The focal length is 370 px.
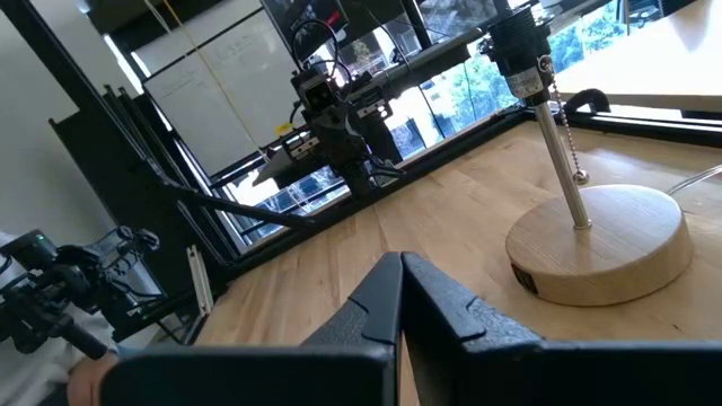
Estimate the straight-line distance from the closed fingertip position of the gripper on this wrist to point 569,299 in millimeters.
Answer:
248

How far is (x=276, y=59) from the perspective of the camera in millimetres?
2377

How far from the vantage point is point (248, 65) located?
7.781 feet

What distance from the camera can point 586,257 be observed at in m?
0.289

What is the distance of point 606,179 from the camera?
1.388 feet

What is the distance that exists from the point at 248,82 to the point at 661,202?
247.2 cm

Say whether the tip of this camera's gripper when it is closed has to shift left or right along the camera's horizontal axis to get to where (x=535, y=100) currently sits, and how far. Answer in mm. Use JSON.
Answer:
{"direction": "right", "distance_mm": 115}

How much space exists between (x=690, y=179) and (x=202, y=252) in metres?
0.773

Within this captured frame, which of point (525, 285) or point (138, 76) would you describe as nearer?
point (525, 285)

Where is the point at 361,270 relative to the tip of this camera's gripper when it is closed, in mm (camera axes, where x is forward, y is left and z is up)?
(424, 18, -76)

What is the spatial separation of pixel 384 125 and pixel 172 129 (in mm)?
1937

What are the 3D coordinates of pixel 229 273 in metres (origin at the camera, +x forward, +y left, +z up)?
(0.770, 0.289, -0.145)

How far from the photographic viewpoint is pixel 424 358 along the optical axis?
76 millimetres

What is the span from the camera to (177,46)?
2314 millimetres

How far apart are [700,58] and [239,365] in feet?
2.813

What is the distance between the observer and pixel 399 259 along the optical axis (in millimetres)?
97

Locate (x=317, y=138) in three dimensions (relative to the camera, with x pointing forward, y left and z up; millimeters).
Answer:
(569, 76, 104)

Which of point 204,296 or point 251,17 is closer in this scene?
point 204,296

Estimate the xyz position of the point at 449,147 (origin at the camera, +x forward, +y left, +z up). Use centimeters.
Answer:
(79.1, -18.0, 12.6)

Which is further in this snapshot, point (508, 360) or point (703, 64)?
point (703, 64)

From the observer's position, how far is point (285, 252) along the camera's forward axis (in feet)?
2.509

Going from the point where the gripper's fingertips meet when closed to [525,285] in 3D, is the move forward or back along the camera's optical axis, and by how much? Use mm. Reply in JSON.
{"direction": "forward", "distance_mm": 224}

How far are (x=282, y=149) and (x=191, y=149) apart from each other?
2.189 m

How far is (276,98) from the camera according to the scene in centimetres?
245.5

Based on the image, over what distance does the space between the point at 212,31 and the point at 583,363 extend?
272.2cm

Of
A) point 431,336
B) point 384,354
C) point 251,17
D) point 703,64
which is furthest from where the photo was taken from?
point 251,17

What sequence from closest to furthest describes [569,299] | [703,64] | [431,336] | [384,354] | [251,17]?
1. [384,354]
2. [431,336]
3. [569,299]
4. [703,64]
5. [251,17]
